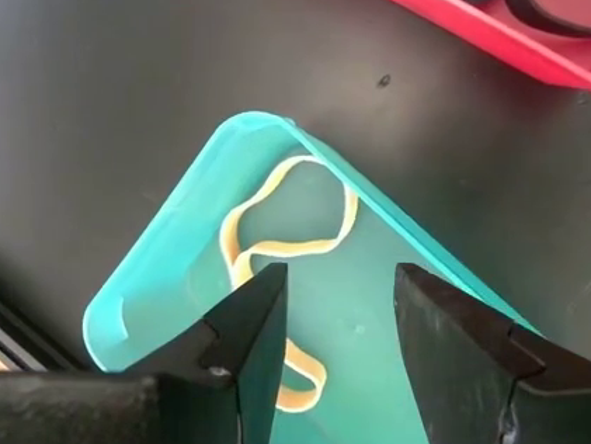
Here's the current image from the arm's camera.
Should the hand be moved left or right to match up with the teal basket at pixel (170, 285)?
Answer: Left!
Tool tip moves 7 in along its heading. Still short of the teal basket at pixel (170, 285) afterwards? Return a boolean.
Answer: False
